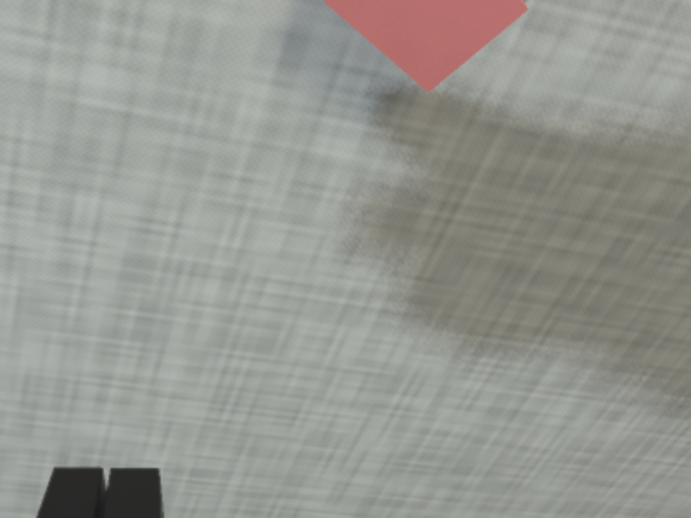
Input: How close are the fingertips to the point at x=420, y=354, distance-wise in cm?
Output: 21.0 cm
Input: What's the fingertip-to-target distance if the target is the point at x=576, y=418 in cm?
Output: 26.8 cm
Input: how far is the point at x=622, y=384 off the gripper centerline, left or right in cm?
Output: right by 14.8 cm
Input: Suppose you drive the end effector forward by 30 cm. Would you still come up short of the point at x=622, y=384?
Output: nope
